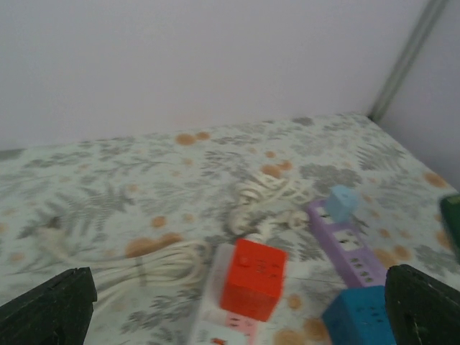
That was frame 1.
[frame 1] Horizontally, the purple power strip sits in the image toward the right.
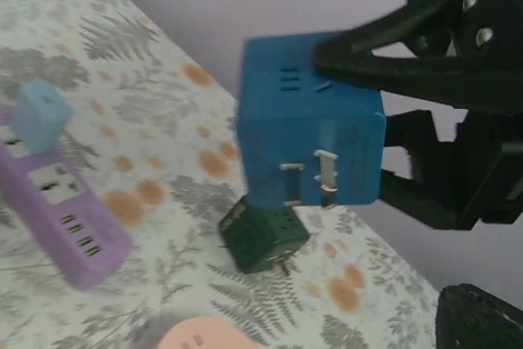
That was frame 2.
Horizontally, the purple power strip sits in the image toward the left.
